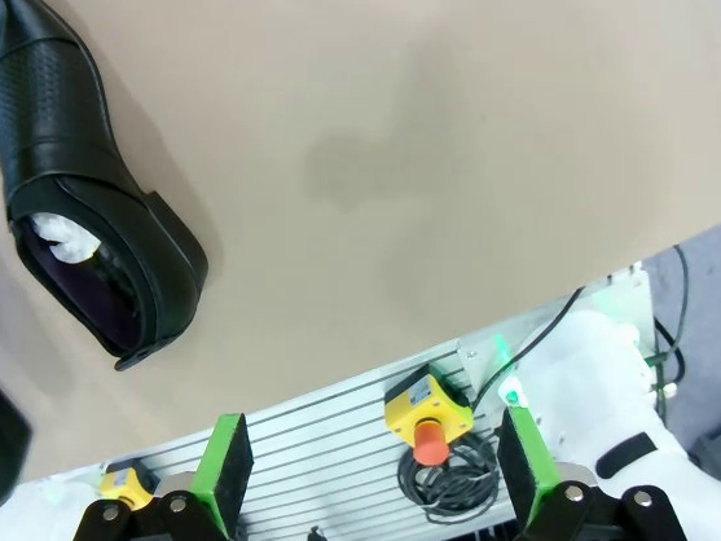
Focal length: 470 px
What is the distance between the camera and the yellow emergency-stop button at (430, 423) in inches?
19.5 inches.
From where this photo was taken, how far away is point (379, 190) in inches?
11.7 inches.
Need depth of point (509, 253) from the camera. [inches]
12.5 inches.
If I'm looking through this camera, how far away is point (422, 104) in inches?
10.6 inches.
